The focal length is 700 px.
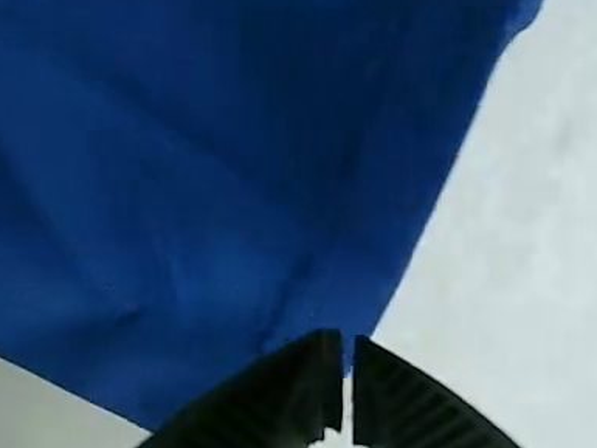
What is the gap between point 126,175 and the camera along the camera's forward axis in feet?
0.58

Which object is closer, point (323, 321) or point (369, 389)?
point (369, 389)

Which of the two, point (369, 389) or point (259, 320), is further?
point (259, 320)

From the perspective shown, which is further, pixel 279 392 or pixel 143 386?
pixel 143 386

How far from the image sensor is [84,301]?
0.603ft

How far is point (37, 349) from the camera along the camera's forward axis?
18.8 centimetres

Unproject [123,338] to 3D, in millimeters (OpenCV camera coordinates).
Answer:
(-45, 30, 185)

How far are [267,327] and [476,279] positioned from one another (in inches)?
2.17

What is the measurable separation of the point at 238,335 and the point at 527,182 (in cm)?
8.3

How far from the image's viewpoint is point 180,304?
181 mm

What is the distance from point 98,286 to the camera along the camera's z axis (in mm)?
182

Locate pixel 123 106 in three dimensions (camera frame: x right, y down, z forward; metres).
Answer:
(-0.041, -0.028, 0.174)

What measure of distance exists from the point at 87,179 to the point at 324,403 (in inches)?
3.44

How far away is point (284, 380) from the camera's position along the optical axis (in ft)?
0.38

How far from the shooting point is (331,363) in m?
0.13

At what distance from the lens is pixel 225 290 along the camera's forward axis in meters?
0.18

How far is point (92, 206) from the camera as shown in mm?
178

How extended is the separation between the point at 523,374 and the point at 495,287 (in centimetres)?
2.5

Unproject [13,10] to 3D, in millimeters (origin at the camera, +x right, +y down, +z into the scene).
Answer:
(-64, -48, 170)

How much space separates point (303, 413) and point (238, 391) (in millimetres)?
11

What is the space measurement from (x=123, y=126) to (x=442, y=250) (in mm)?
84
